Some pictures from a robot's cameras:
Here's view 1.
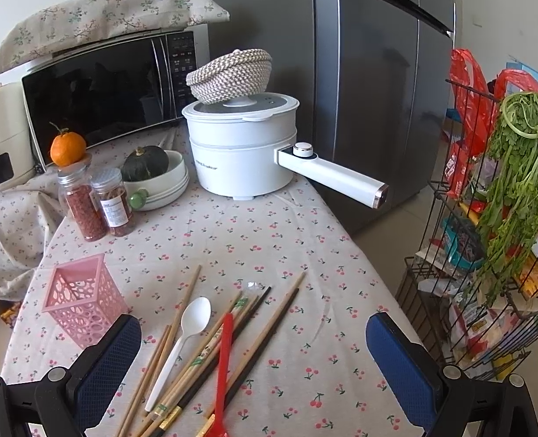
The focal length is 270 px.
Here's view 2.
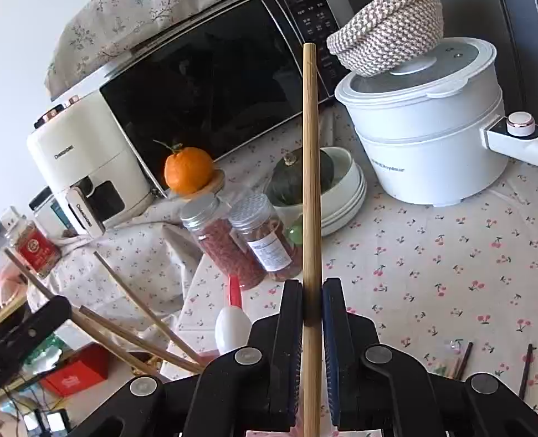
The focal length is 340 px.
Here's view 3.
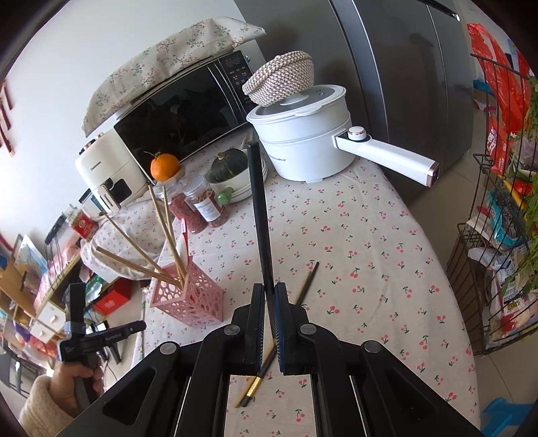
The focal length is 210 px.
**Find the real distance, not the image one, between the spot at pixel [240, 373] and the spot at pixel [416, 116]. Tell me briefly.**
Somewhere around 67.9 cm.

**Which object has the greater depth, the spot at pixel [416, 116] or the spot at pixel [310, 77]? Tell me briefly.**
That would be the spot at pixel [416, 116].

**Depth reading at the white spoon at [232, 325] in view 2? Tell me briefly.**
I'd say 26.3 cm.

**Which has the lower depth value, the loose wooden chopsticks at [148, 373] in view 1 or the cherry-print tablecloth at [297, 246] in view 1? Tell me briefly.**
The loose wooden chopsticks is closest.

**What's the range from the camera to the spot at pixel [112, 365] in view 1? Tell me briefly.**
The spot at pixel [112, 365] in view 1 sits about 7.3 cm away.

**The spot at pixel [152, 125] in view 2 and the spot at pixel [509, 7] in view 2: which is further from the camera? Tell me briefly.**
The spot at pixel [152, 125] in view 2 sits farther back.

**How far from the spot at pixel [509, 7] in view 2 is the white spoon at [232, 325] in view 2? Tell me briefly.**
It's about 55.2 cm.

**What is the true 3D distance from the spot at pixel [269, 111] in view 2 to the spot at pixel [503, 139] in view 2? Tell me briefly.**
About 42.1 cm.

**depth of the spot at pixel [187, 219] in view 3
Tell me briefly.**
Estimated at 46.9 cm.

